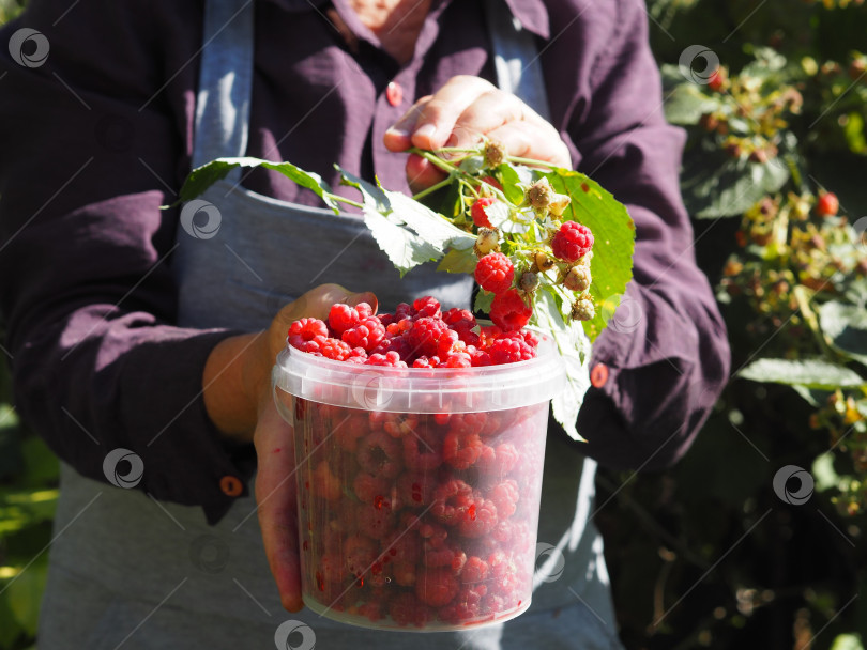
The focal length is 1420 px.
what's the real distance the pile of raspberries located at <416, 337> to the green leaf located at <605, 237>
As the crow flies, the pile of raspberries located at <416, 337> to the green leaf located at <605, 237> is 14.4 centimeters.
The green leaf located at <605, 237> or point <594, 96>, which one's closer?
Of point <594, 96> and the green leaf located at <605, 237>, nearest the camera position is the green leaf located at <605, 237>.
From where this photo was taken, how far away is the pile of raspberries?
Measured from the camera, the pile of raspberries is 63.4 centimeters away.
